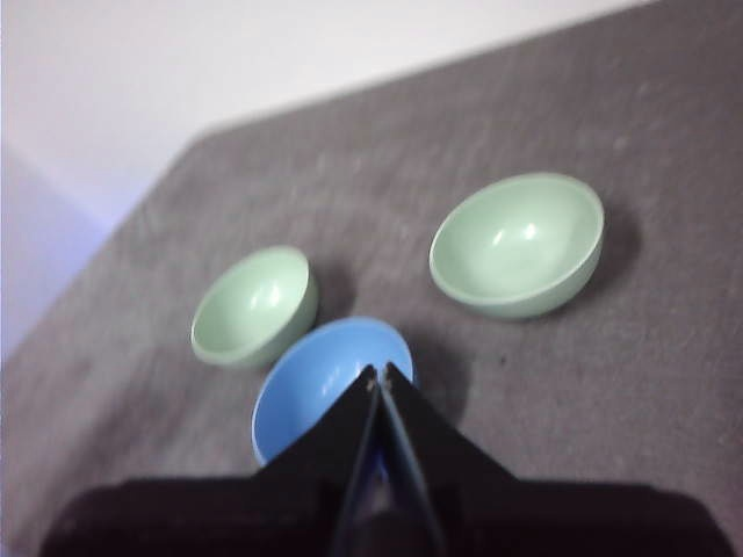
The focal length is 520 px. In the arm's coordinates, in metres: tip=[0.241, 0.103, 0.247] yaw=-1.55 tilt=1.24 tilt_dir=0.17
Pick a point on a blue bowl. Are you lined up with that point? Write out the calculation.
Blue bowl: at (314, 374)
Going straight down, the gripper lands: below the picture
Gap right in the picture ~ -0.151 m
Gap up in the picture ~ 0.194 m
Picture right, in the arm's axes = (cos(yaw), sin(yaw)) = (cos(-1.55), sin(-1.55)) = (0.021, -1.000)
Picture up, in the arm's axes = (-sin(yaw), cos(yaw)) = (1.000, 0.021)
Move = gap right * picture right + gap up * picture up = -0.151 * (0.021, -1.000) + 0.194 * (1.000, 0.021) = (0.191, 0.155) m
New position = tip + move = (0.241, 0.103) + (0.191, 0.155) = (0.432, 0.258) m
Distance to move = sqrt(0.191**2 + 0.155**2) = 0.246 m
Lined up (within 0.02 m)? 0.246 >= 0.02, so no
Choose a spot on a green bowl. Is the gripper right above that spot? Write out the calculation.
Green bowl: at (514, 252)
Going straight down, the gripper lands: below the picture
Gap right in the picture ~ 0.037 m
Gap up in the picture ~ 0.277 m
Picture right, in the arm's axes = (cos(yaw), sin(yaw)) = (cos(-1.55), sin(-1.55)) = (0.021, -1.000)
Picture up, in the arm's axes = (-sin(yaw), cos(yaw)) = (1.000, 0.021)
Move = gap right * picture right + gap up * picture up = 0.037 * (0.021, -1.000) + 0.277 * (1.000, 0.021) = (0.278, -0.031) m
New position = tip + move = (0.241, 0.103) + (0.278, -0.031) = (0.519, 0.072) m
Distance to move = sqrt(0.278**2 + (-0.031)**2) = 0.280 m
Lined up (within 0.02 m)? 0.280 >= 0.02, so no
